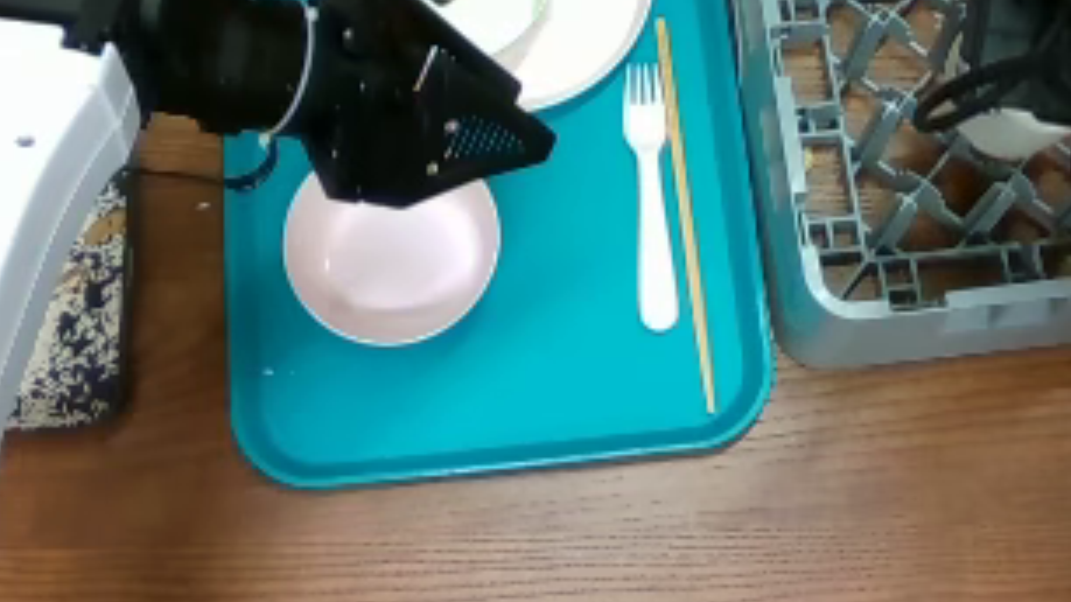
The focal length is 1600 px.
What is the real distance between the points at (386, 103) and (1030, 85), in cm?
27.9
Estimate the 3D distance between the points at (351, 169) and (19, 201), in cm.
17.3
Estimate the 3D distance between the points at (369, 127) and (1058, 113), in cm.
29.6
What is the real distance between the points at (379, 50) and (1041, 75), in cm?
28.6
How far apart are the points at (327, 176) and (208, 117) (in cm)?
5.2
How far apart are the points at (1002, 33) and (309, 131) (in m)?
0.30
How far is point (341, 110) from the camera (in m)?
0.64
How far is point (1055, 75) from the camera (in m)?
0.68
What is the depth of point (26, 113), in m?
0.48
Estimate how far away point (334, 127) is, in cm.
64.1
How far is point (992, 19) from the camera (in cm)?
69.4
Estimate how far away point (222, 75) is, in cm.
61.2
